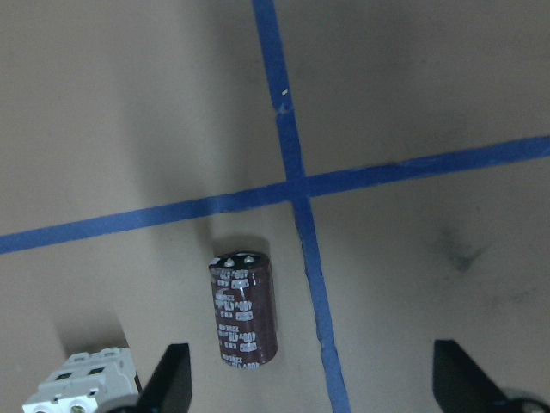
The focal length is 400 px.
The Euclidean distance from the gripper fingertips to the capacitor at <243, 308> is 41mm.
